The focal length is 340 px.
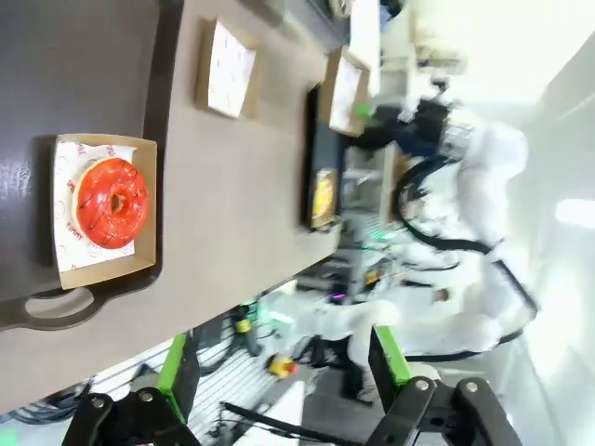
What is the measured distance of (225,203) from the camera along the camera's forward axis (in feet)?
1.812

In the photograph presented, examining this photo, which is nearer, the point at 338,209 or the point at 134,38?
the point at 134,38

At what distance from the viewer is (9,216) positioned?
0.226 m

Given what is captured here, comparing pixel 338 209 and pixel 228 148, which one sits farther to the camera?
pixel 338 209

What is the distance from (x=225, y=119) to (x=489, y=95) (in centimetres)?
434.8

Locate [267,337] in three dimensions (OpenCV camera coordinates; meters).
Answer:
(-0.093, 0.346, 1.015)

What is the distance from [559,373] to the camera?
2.093 metres

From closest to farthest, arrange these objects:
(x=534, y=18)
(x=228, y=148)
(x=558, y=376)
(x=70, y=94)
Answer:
(x=70, y=94), (x=228, y=148), (x=558, y=376), (x=534, y=18)

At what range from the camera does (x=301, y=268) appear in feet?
2.974

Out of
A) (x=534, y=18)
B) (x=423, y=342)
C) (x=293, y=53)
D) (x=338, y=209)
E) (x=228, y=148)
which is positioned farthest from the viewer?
(x=534, y=18)

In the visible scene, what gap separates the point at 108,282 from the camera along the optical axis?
0.335 meters

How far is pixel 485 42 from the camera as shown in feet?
11.302

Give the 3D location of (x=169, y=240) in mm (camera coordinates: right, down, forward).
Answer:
(-174, 18, 439)

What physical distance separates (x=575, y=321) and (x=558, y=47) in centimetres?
334.4

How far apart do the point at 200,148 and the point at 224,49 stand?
16.9 centimetres

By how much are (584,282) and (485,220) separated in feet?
8.411

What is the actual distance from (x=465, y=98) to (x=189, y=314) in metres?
4.488

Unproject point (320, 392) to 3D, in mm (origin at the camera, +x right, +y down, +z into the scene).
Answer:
(291, 2079, 3886)

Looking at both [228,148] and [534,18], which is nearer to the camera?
[228,148]

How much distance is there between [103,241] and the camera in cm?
29.7

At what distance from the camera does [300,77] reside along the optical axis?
748 millimetres

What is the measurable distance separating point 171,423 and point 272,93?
2.144 feet

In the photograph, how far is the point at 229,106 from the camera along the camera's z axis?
1.703 feet
